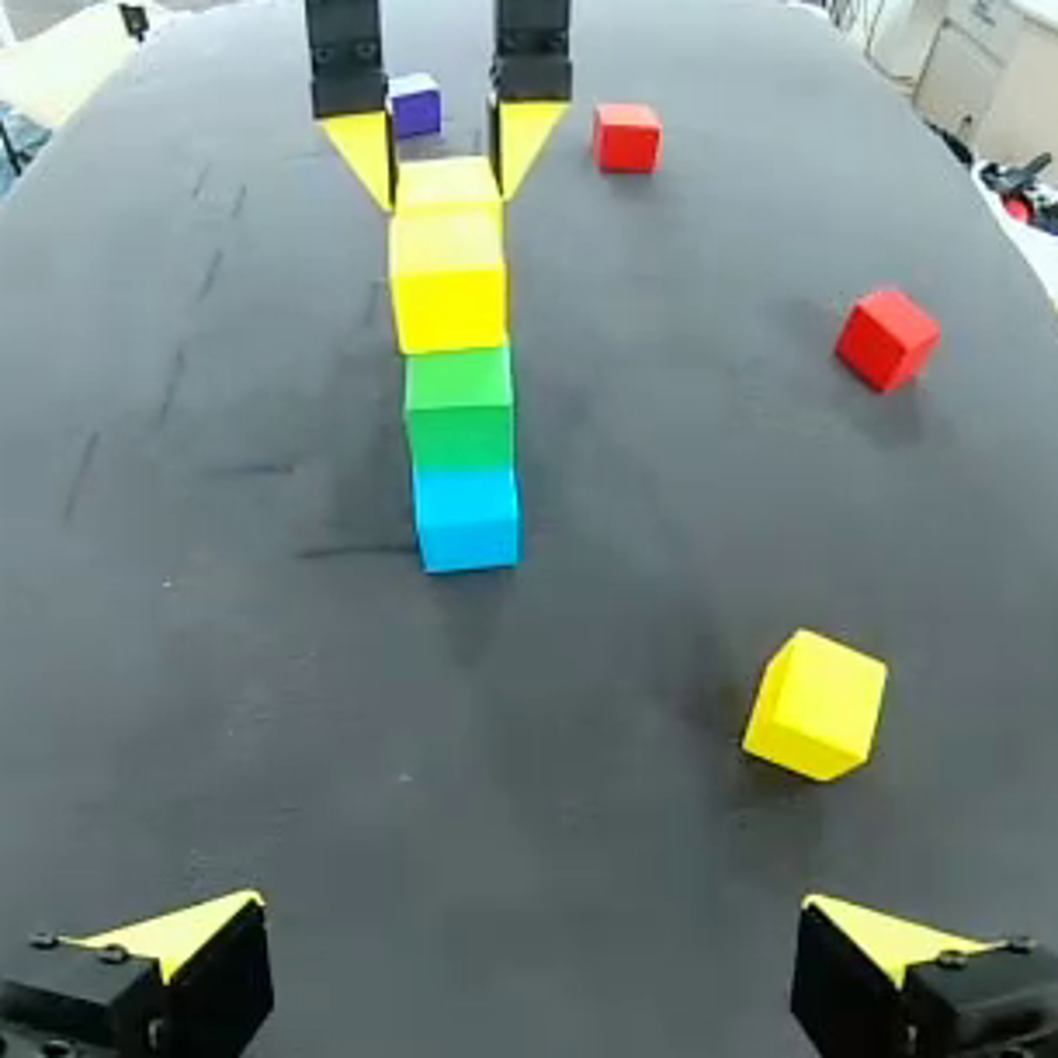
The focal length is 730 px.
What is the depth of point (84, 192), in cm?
34.3
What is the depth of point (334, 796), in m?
0.21
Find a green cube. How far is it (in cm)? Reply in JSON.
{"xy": [452, 390], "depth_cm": 19.2}
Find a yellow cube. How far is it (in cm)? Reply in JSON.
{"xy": [816, 712], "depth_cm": 19.2}
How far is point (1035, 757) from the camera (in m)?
0.22
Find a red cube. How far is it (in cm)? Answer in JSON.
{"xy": [886, 345], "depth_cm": 25.8}
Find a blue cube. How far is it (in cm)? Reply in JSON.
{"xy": [470, 504], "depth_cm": 21.3}
